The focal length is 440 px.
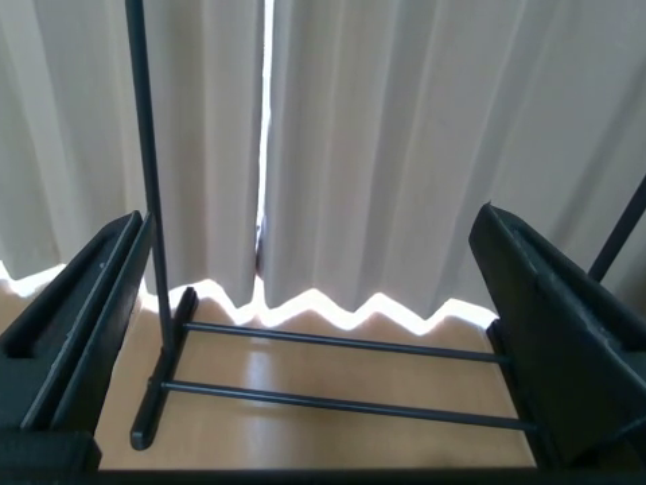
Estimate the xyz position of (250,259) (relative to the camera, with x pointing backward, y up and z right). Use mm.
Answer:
(-968, -37, -161)

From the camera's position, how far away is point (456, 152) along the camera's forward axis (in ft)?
2.707

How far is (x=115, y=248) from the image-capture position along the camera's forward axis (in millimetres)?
170

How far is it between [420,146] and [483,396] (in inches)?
20.71

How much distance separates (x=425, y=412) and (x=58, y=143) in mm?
891

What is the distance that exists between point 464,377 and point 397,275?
0.257 metres

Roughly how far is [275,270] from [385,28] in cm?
52.4

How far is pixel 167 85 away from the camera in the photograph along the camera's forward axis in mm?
755

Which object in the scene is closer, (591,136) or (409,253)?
(591,136)

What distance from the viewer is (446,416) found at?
2.866 feet

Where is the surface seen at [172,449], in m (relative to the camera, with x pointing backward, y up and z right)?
(-0.754, -0.366, -0.266)

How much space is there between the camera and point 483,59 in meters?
0.732

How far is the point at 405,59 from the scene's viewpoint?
2.437 ft

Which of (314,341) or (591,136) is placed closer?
(591,136)

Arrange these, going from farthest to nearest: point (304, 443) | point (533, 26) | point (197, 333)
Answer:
point (197, 333), point (304, 443), point (533, 26)

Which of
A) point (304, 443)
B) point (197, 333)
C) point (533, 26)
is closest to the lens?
point (533, 26)

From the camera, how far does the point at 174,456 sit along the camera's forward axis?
29.37 inches

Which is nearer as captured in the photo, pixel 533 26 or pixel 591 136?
pixel 533 26

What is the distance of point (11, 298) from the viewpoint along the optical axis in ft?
3.207

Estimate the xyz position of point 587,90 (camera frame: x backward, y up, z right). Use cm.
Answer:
(-80.1, 26.1, 45.1)

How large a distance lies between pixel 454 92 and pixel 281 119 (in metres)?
0.299

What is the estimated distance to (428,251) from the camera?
0.961 meters

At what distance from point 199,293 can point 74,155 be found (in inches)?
16.62
